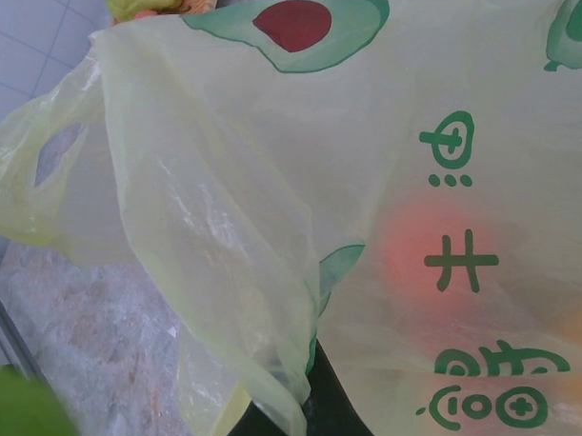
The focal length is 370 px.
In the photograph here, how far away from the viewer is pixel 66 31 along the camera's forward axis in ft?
1.998

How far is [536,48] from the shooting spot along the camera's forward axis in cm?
21.9

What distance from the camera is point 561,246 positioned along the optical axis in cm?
19.3

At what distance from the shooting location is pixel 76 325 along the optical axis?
0.438 metres

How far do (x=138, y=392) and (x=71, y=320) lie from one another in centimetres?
15.5

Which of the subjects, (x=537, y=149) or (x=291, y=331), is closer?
(x=291, y=331)

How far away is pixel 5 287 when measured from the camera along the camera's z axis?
0.572m

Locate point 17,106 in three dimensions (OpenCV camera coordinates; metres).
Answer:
(-0.437, -0.179, 0.590)

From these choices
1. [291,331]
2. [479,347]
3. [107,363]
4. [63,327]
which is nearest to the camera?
[291,331]

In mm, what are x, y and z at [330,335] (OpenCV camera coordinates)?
(24, 73, 231)

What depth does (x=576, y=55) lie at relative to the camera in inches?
8.20

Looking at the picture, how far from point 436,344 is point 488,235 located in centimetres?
6.8

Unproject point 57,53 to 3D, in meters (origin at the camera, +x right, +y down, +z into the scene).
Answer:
(-0.385, -0.271, 0.609)

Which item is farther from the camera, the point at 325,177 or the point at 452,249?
the point at 325,177

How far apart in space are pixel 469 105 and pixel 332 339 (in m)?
0.168

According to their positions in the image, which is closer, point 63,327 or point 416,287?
point 416,287

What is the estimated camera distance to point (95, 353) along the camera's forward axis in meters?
0.406

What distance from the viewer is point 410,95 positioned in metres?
0.239

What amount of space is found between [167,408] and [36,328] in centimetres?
28.0

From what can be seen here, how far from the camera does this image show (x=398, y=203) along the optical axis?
239 millimetres

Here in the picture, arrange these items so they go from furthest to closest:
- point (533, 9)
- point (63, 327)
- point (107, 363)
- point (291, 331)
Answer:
1. point (63, 327)
2. point (107, 363)
3. point (533, 9)
4. point (291, 331)

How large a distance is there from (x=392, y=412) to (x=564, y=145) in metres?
0.177
